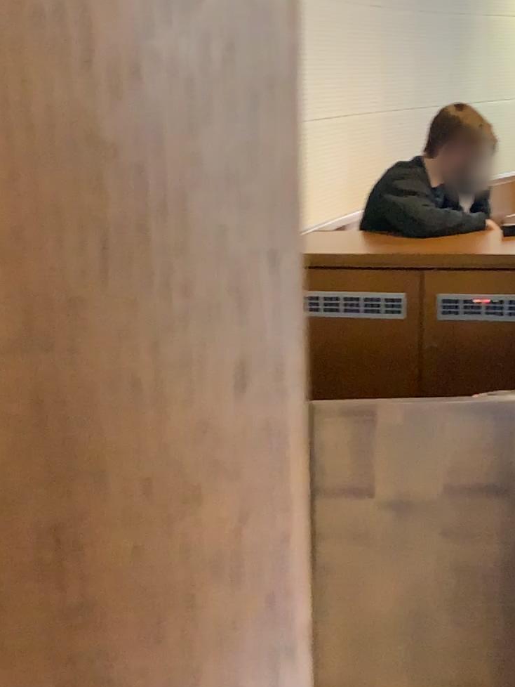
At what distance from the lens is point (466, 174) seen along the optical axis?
3.92 meters

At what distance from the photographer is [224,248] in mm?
263

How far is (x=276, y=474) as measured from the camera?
0.92 ft

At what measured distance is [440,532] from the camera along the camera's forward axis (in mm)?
1941

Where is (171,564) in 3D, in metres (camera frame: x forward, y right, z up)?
(0.28, -0.02, -0.06)

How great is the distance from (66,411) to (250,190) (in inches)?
2.7

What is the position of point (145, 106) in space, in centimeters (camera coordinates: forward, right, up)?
(25, -2, 5)

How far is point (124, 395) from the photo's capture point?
0.87ft

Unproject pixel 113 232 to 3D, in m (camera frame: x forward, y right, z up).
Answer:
(0.26, -0.03, 0.03)

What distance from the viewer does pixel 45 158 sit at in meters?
0.25

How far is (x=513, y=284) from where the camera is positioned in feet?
10.6

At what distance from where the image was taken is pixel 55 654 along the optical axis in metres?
0.28

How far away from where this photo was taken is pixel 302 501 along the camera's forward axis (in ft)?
1.64
